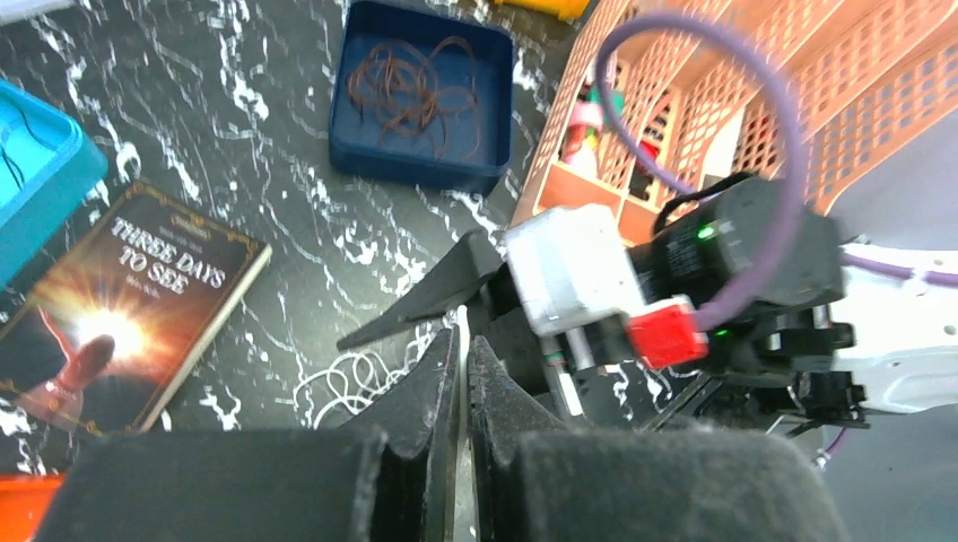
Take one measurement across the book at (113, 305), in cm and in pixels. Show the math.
True size: about 14.9 cm
Edge pixels: (55, 265), (194, 363)
Size in pixels = sqrt((194 - 55)^2 + (363 - 265)^2) = 170 px
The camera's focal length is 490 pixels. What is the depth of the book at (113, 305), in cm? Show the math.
Distance from the camera = focal length * true size / size in pixels = 490 * 14.9 / 170 = 42.9 cm
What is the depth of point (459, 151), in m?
0.555
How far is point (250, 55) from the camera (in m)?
0.527
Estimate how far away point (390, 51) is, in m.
0.566
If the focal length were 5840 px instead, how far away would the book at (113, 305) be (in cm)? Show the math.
Distance from the camera = focal length * true size / size in pixels = 5840 * 14.9 / 170 = 511.9 cm
